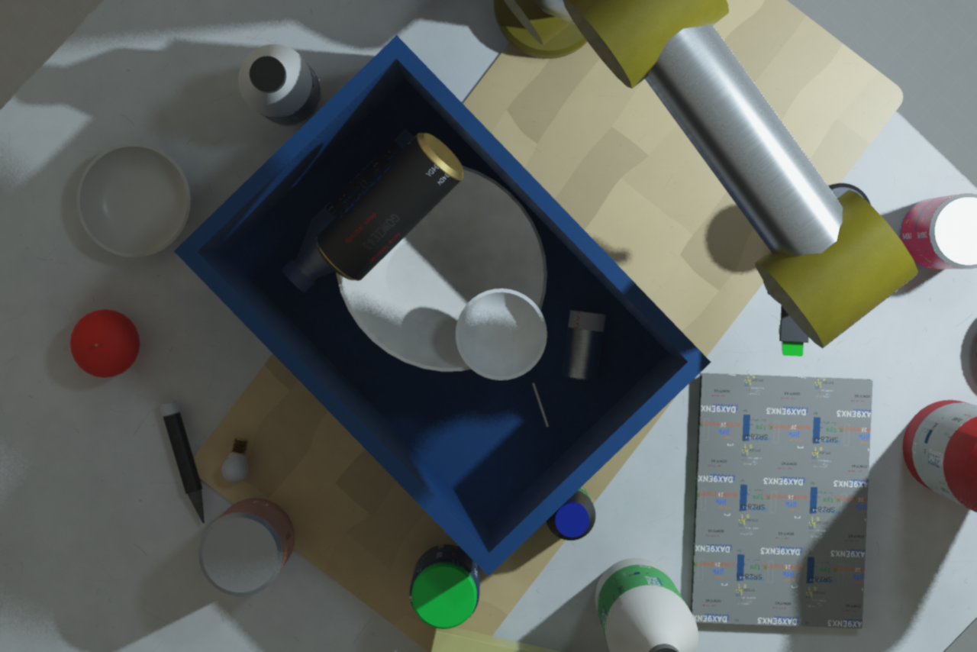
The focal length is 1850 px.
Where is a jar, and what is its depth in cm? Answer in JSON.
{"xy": [445, 586], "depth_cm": 162.4}
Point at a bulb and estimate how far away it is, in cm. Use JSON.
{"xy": [236, 462], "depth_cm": 170.8}
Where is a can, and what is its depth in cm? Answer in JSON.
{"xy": [389, 207], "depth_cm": 153.6}
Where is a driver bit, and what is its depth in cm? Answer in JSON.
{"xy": [540, 405], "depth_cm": 172.2}
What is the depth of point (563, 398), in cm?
172.5
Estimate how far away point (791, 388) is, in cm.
171.3
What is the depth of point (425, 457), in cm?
172.7
